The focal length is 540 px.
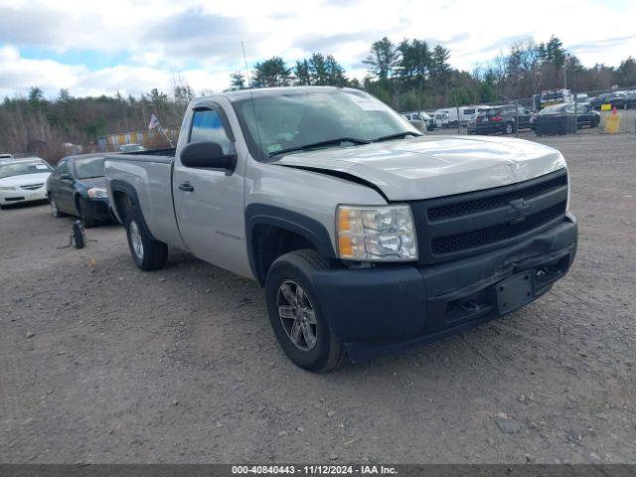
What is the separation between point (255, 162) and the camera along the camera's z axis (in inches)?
153

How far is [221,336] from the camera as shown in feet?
14.7

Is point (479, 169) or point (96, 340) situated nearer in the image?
point (479, 169)

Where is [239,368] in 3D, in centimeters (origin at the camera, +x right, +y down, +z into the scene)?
(-57, 94, 389)

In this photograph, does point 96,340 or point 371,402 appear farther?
point 96,340

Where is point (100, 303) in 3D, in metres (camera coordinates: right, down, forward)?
(-2.30, 0.69, 5.69)

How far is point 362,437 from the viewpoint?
296 centimetres

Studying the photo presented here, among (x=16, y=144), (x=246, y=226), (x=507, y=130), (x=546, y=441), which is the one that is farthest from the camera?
(x=16, y=144)

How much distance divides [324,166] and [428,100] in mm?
61603

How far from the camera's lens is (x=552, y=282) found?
12.0 feet

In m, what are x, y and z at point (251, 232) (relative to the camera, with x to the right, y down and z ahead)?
(-0.48, -0.05, 3.91)

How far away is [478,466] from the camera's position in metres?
2.64

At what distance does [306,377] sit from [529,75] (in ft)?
199

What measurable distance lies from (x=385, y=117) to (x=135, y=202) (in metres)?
3.09

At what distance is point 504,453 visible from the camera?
2.72 m

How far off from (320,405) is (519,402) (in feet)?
3.86

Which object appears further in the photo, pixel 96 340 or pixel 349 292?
pixel 96 340

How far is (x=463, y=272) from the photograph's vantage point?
3023 millimetres

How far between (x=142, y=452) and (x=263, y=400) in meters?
0.78

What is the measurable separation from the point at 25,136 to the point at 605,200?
56.2 meters

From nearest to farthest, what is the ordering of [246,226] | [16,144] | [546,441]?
[546,441] < [246,226] < [16,144]

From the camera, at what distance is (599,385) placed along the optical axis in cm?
323

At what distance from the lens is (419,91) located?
7056cm
